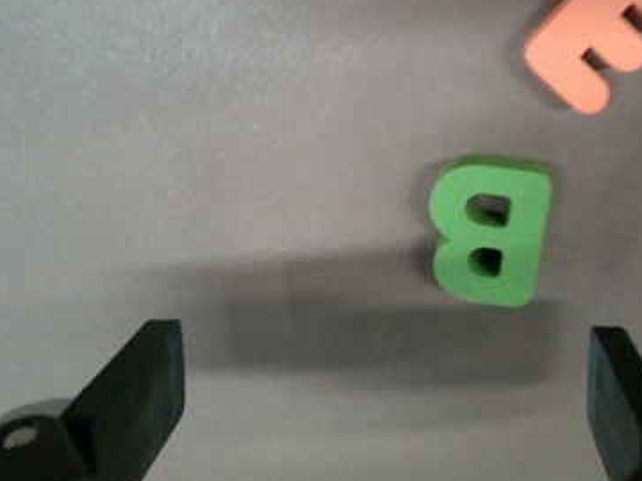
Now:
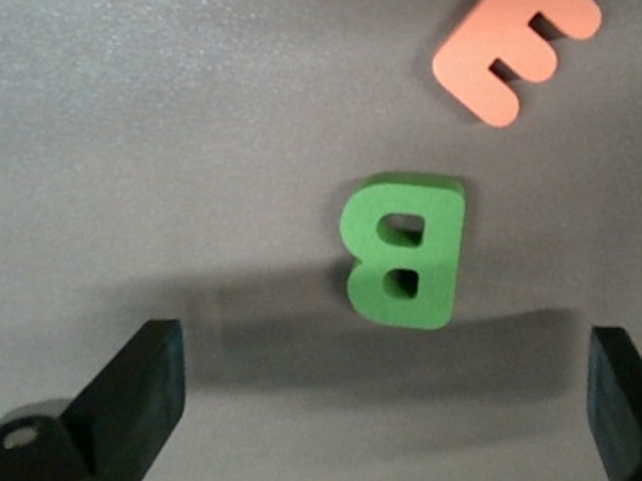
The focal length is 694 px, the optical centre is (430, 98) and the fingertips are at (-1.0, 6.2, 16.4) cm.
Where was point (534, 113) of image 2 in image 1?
[621, 101]
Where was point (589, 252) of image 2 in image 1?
out of view
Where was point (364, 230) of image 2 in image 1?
[453, 210]
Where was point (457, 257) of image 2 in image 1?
[541, 238]
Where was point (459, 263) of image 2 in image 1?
[542, 245]
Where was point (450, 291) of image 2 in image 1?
[532, 271]
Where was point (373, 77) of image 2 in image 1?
[465, 62]
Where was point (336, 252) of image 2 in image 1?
[423, 229]
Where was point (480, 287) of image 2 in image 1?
[561, 268]
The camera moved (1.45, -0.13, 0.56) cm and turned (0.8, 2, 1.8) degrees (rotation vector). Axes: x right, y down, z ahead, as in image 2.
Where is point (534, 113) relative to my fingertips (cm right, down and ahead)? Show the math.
In image 1: (621, 101)
Lens distortion: small
Corrected for the turn = (621, 101) rotated by (-0.8, -2, -1.8) degrees = (595, 105)
Disparity in x = 595 − 534 = 61 px
Pixels from centre = 595 − 430 = 165 px
Depth = (focal length × move right − pixels from centre × move ahead) / disparity = (694 × 1.45 − 165 × 0.56) / 61 = (1006.3 − 92.4) / 61 = 913.9 / 61 = 15.0 cm
Right of the camera = (x − centre x) × depth / focal length = (534 − 430) × 15.0 / 694 = 2.2 cm
Down from the camera = (y − centre y) × depth / focal length = (113 − 98) × 15.0 / 694 = 0.3 cm
From the fingertips = (right, down, depth) − fingertips = (2.2, 0.3, 15.0) − (-1.0, 6.2, 16.4) = (3.2, -5.9, -1.4) cm
Between the fingers? no
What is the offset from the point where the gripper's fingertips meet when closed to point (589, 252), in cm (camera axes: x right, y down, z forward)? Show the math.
In image 1: out of view, so can't triangulate
Estimated depth ≈ 15.4 cm
Right of the camera = (x − centre x) × depth / focal length = (589 − 430) × 15.4 / 694 = 3.5 cm
Down from the camera = (y − centre y) × depth / focal length = (252 − 98) × 15.4 / 694 = 3.4 cm
From the fingertips = (right, down, depth) − fingertips = (3.5, 3.4, 15.4) − (-1.0, 6.2, 16.4) = (4.5, -2.8, -1.0) cm
Between the fingers? no
